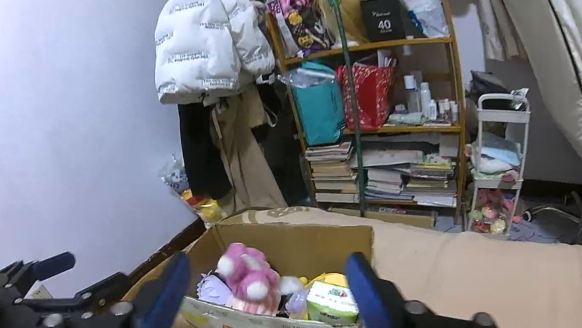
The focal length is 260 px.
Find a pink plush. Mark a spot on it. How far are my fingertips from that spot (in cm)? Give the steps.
Where the fingertips would meet: at (270, 259), depth ≈ 12.9 cm
Pink plush: at (245, 269), depth ≈ 31.5 cm
Ahead = object depth - fingertip depth = 31.5 - 12.9 = 18.6 cm
Right of the fingertips ≈ -3.1 cm
Down from the fingertips ≈ 6.7 cm
Total distance = sqrt(ahead^2 + right^2 + down^2) = sqrt(18.6^2 + (-3.1)^2 + 6.7^2) = 20.0 cm
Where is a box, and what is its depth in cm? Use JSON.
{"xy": [298, 250], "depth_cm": 36.1}
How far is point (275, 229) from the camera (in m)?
0.36
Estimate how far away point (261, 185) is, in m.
1.21
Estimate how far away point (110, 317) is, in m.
0.07
